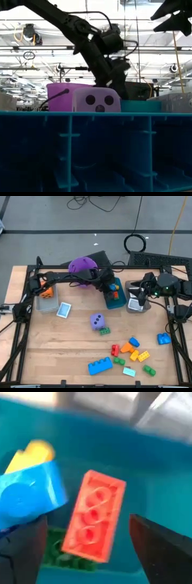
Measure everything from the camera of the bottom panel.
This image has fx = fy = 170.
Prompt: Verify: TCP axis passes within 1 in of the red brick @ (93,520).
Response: Yes.

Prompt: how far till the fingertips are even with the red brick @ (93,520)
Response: 2.0 cm.

